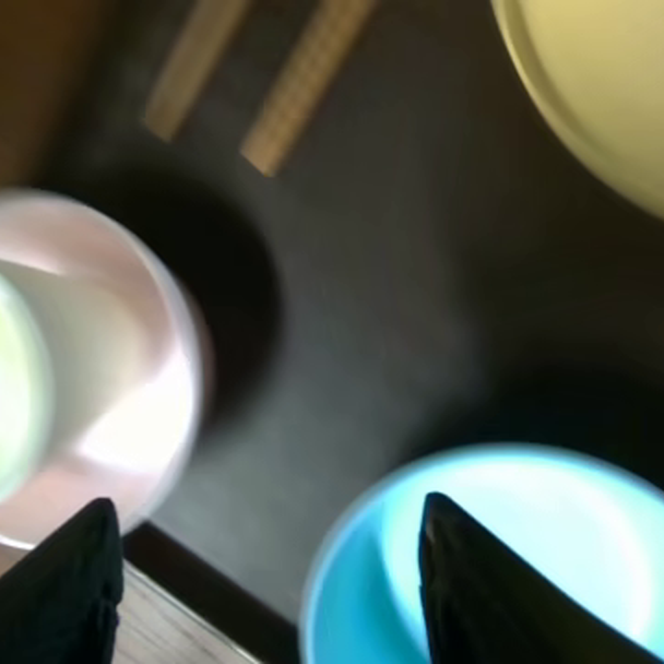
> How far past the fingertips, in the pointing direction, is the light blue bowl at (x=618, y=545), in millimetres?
69 mm
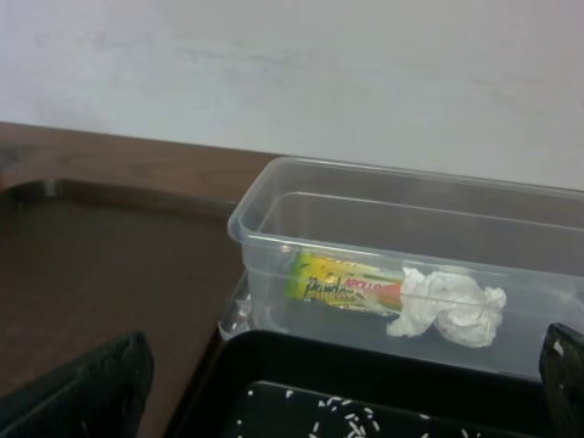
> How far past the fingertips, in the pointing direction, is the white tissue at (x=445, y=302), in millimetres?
142 mm
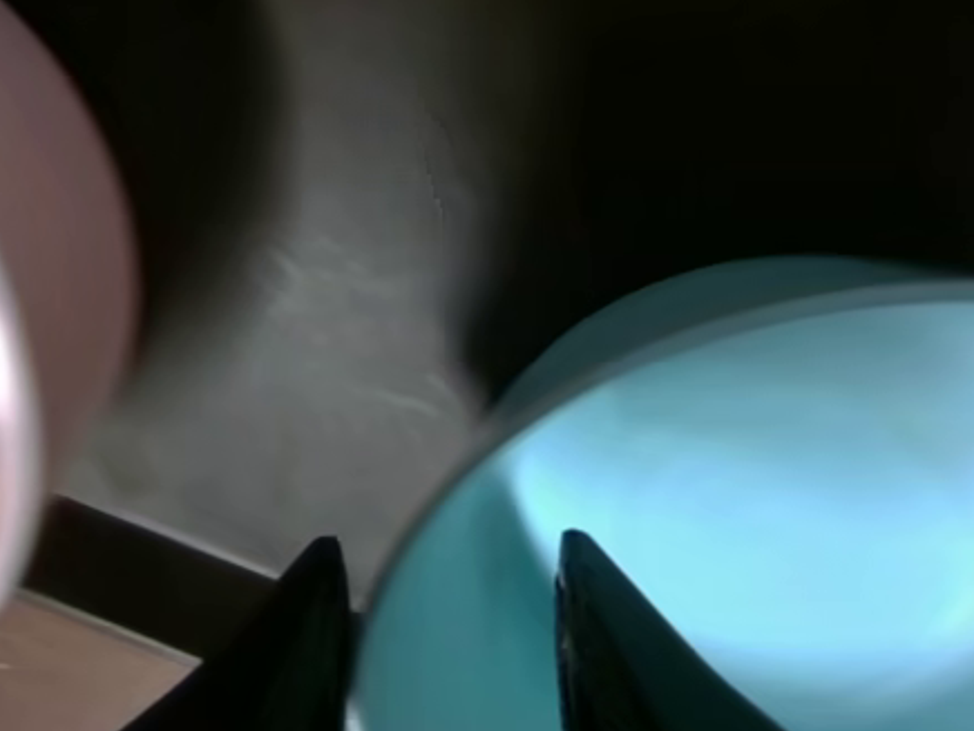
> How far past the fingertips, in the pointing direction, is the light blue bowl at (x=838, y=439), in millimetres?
22 mm
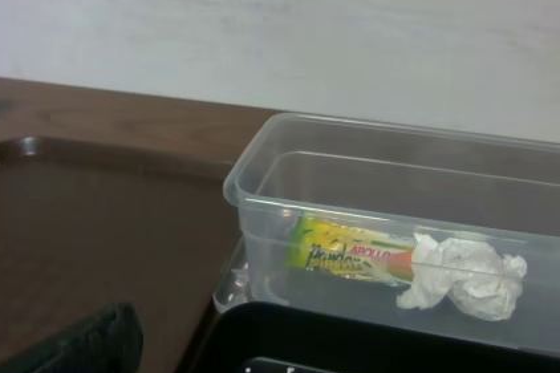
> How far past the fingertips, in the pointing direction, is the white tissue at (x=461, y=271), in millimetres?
142 mm
